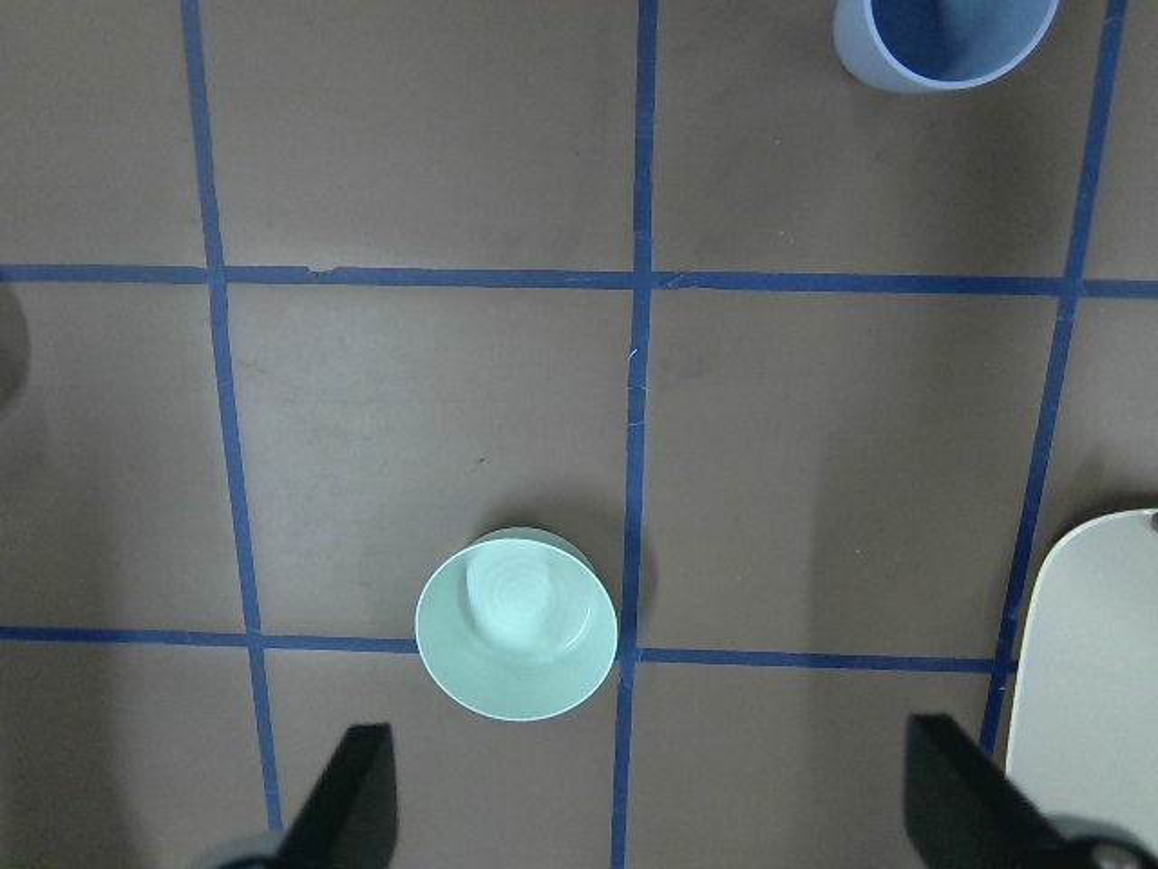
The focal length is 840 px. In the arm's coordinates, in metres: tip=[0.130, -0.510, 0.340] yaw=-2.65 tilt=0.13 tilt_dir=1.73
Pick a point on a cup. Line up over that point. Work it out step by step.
Cup: at (907, 46)
Going straight down, the gripper lands at: (630, 406)
Offset right in the picture ≈ 0.142 m
Offset up in the picture ≈ 0.187 m
Picture right, in the arm's axes = (cos(yaw), sin(yaw)) = (cos(-2.65), sin(-2.65)) = (-0.882, -0.472)
Picture up, in the arm's axes = (-sin(yaw), cos(yaw)) = (0.472, -0.882)
Move = offset right * picture right + offset up * picture up = 0.142 * (-0.882, -0.472) + 0.187 * (0.472, -0.882) = (-0.037, -0.232) m
New position = tip + move = (0.130, -0.510) + (-0.037, -0.232) = (0.093, -0.742) m
Length of the move = sqrt((-0.037)^2 + (-0.232)^2) = 0.235 m
Lined up already (within 0.02 m)? 0.235 >= 0.02, so no
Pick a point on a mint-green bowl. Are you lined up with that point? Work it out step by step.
Mint-green bowl: at (516, 632)
Going straight down, the gripper lands at: (630, 406)
Offset right in the picture ≈ -0.074 m
Offset up in the picture ≈ -0.147 m
Picture right, in the arm's axes = (cos(yaw), sin(yaw)) = (cos(-2.65), sin(-2.65)) = (-0.882, -0.472)
Picture up, in the arm's axes = (-sin(yaw), cos(yaw)) = (0.472, -0.882)
Move = offset right * picture right + offset up * picture up = -0.074 * (-0.882, -0.472) + (-0.147) * (0.472, -0.882) = (-0.004, 0.165) m
New position = tip + move = (0.130, -0.510) + (-0.004, 0.165) = (0.126, -0.345) m
Length of the move = sqrt((-0.004)^2 + 0.165^2) = 0.165 m
Lined up (within 0.02 m)? 0.165 >= 0.02, so no
